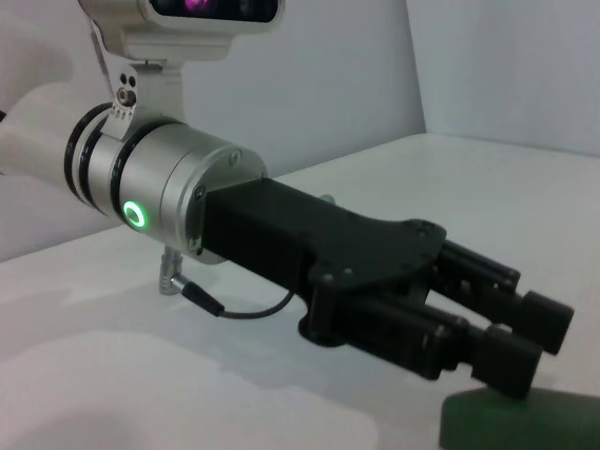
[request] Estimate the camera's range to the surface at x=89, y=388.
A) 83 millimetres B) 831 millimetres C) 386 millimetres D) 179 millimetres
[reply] C)
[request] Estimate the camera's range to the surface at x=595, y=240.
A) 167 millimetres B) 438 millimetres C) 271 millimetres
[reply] B)
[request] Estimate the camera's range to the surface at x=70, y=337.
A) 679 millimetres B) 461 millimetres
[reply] B)
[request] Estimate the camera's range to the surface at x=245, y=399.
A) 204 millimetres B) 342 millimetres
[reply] B)
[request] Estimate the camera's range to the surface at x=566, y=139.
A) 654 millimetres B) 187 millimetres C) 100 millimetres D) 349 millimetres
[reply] A)
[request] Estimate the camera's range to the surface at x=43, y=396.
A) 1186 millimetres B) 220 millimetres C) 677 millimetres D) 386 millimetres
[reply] D)
